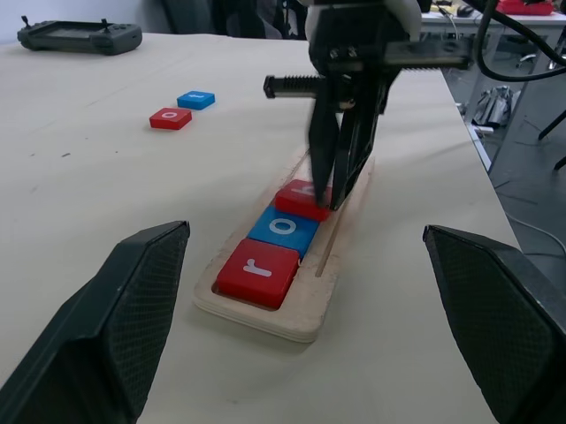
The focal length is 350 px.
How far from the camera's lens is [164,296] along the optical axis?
82mm

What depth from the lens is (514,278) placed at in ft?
0.216

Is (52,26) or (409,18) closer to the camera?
(409,18)

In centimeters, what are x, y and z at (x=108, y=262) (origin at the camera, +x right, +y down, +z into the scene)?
(-3.5, 1.0, 6.9)

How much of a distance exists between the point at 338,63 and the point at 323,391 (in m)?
0.150

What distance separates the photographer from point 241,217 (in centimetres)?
22.7

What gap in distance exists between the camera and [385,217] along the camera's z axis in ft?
0.753

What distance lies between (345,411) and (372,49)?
0.158m

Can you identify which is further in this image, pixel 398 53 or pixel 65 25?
pixel 65 25

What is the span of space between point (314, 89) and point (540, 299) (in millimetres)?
158

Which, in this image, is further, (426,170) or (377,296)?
(426,170)

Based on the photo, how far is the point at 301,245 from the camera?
181 mm

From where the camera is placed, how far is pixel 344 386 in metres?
0.139

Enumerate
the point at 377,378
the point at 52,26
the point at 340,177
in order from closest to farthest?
the point at 377,378
the point at 340,177
the point at 52,26

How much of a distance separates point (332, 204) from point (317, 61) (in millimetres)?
75

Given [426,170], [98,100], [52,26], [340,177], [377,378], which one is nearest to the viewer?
[377,378]

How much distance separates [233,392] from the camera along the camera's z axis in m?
0.137

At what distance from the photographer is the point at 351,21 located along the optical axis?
0.538 ft

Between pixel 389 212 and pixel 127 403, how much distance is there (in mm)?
201

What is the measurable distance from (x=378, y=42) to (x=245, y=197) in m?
0.130

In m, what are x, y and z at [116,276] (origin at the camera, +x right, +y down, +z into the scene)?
(-0.031, 0.012, 0.065)

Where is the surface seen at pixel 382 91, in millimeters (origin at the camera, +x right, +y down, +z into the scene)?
(53, -66, 187)

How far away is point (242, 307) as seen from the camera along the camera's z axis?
0.511ft
